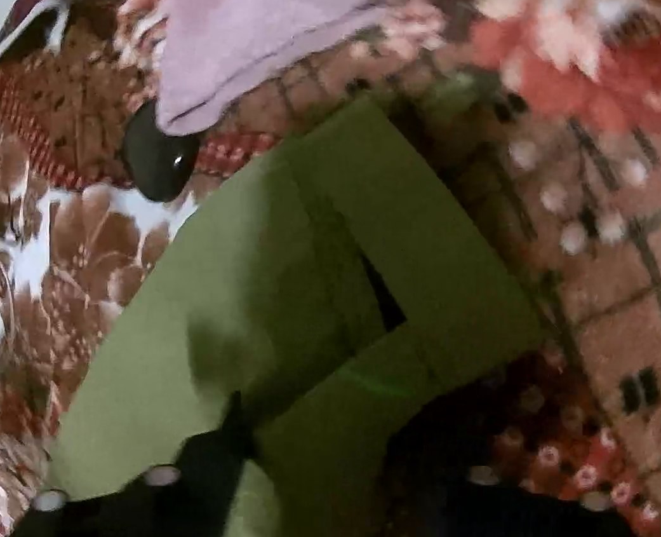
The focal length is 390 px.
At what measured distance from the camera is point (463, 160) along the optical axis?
4.54 inches

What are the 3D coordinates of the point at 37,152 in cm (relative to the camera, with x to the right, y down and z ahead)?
(-29.9, -12.9, 30.6)

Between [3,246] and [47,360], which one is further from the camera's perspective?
[3,246]

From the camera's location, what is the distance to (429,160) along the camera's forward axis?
12.2cm

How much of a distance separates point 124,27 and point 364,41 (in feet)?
0.763

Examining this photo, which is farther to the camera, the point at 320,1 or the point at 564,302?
the point at 320,1

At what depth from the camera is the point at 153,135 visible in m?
0.222

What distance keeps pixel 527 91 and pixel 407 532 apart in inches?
5.84

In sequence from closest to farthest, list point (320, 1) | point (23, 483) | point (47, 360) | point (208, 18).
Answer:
point (320, 1) < point (208, 18) < point (47, 360) < point (23, 483)

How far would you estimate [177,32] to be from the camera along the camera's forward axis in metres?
0.197

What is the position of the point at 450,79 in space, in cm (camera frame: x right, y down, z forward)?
(4.2, -6.7, 12.1)

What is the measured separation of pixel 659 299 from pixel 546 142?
0.056m

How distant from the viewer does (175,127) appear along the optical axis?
206 millimetres

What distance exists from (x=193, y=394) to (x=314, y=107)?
0.124 meters

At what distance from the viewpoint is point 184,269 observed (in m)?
0.141

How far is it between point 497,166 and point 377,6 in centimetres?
9.4

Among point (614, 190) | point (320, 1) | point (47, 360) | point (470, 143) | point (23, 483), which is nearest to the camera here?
point (614, 190)

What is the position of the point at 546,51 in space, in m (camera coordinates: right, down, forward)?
(0.071, -0.074, 0.100)

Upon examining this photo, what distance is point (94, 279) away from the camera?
23.7 centimetres

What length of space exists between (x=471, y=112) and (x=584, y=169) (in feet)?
0.136

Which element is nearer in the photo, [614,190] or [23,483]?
[614,190]

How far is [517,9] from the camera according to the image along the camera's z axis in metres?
0.105

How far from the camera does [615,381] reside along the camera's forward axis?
3.24 inches
